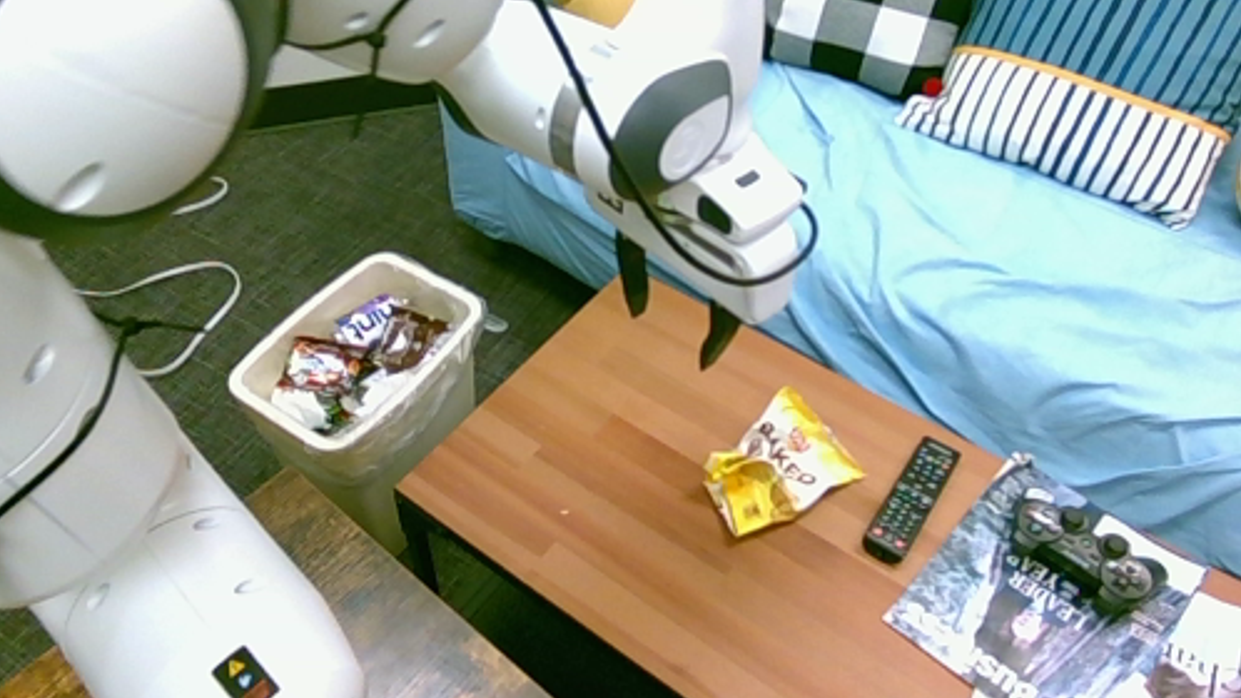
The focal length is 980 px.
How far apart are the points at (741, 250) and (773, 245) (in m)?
0.024
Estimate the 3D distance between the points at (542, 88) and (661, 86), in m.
0.075
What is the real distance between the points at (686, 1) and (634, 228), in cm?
23.9
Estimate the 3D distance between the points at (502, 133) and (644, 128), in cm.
10.8
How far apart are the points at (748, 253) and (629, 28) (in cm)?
18.2
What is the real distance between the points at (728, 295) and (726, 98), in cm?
17.3
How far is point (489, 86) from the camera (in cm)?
61.7
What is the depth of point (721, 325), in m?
0.771
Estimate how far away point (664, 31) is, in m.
0.582
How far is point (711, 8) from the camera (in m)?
0.593
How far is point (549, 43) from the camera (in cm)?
60.1
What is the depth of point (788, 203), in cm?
67.9
